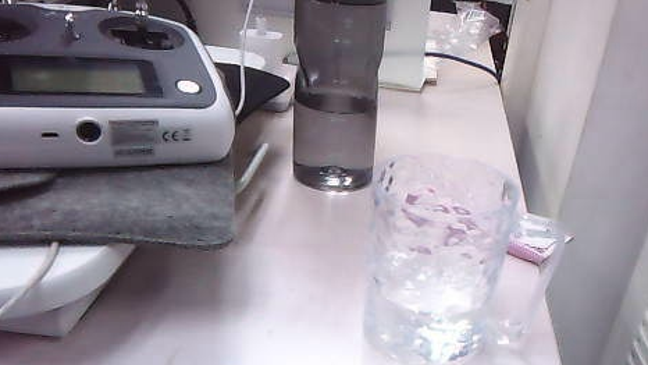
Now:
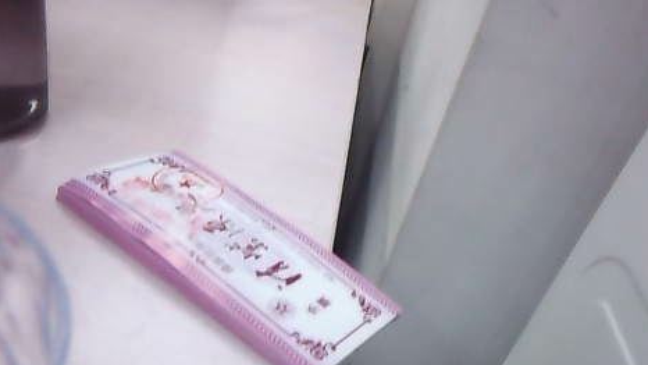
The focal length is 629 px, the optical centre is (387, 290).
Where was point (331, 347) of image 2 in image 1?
[545, 249]
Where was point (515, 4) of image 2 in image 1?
[610, 76]
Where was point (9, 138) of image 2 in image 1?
[362, 186]
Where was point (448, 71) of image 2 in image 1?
[577, 115]
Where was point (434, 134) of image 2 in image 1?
[575, 147]
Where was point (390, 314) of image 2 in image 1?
[569, 237]
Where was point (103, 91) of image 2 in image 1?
[386, 162]
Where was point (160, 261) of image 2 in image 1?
hidden
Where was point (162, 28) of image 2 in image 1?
[394, 128]
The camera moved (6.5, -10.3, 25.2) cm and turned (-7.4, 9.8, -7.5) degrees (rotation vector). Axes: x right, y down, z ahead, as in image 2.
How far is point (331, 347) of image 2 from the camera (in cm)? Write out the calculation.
Match in image 1: (545, 249)
Lens distortion: small
With the camera's turn undone = (545, 249) rotated by (7.4, -9.8, 7.5) degrees = (445, 183)
Disparity in y = 183 - 347 = -164 px
Pixels from centre = 183 - 290 = -107 px
Depth = (focal length * move down - pixels from centre * move ahead) / disparity = (629 * (-10.3) - (-107) * 25.2) / (-164) = (-6478.7 - (-2696.4)) / (-164) = -3782.3 / (-164) = 23.1 cm
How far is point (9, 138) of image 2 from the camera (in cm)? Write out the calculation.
Match in image 1: (362, 186)
Lens distortion: small
With the camera's turn undone = (362, 186) rotated by (7.4, -9.8, 7.5) degrees = (270, 87)
Disparity in x = 270 - 9 = 261 px
Pixels from centre = 270 - 387 = -117 px
Depth = (focal length * move right - pixels from centre * move ahead) / disparity = (629 * 6.5 - (-117) * 25.2) / 261 = (4088.5 - (-2948.4)) / 261 = 7036.9 / 261 = 27.0 cm
